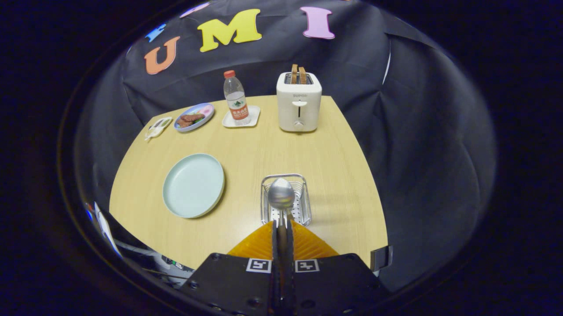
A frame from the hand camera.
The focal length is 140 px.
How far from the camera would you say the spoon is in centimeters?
17.4 cm
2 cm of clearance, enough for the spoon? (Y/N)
N
